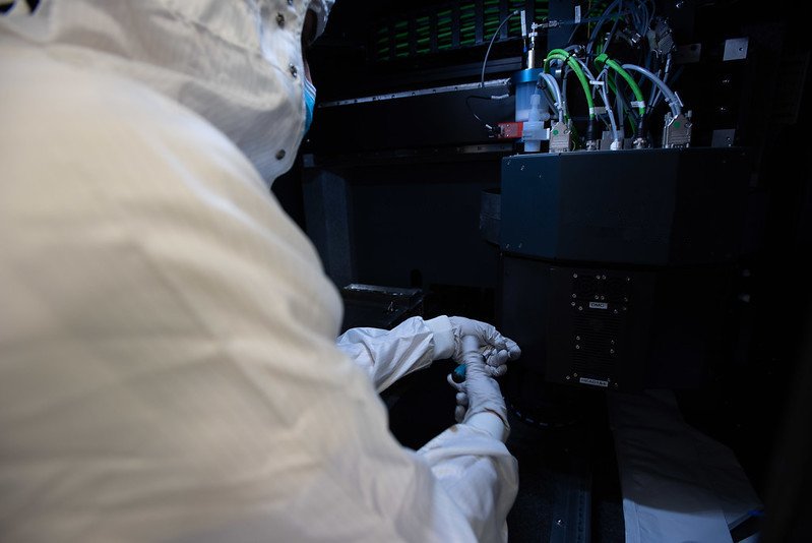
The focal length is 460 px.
Q: Camera distance of the dark metal panel at (626, 206)? Round it.
A: about 0.84 m
Q: Camera distance of the white cable at (661, 86)? Round it.
A: about 0.91 m
Q: Camera distance of the green tube at (577, 73)? Round it.
A: about 0.99 m
Q: Camera distance of the face mask at (309, 104)? Round it.
A: about 0.65 m
Q: Camera distance of the white glove at (477, 386)? Round it.
A: about 0.90 m
Q: How much jaw opening does the white glove at (477, 386) require? Round it.
A: about 0.08 m
